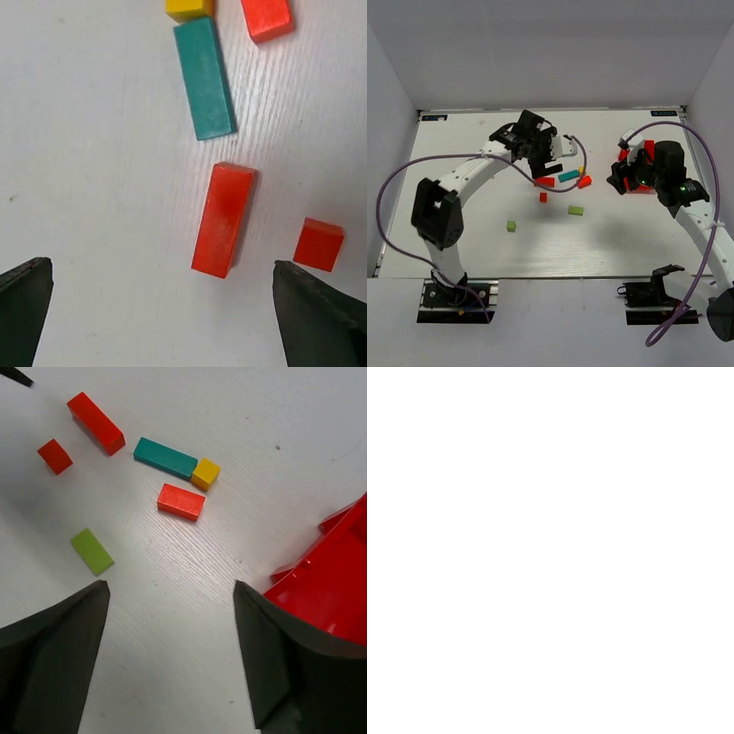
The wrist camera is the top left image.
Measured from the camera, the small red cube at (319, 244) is 24.7 cm away.
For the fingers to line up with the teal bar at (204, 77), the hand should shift 2.4 cm to the right.
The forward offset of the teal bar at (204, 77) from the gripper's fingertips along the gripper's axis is 15.8 cm.
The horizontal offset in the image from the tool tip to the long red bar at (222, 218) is 3.7 cm to the right.
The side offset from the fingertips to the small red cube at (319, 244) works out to 9.5 cm to the right.
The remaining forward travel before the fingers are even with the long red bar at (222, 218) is 8.9 cm.
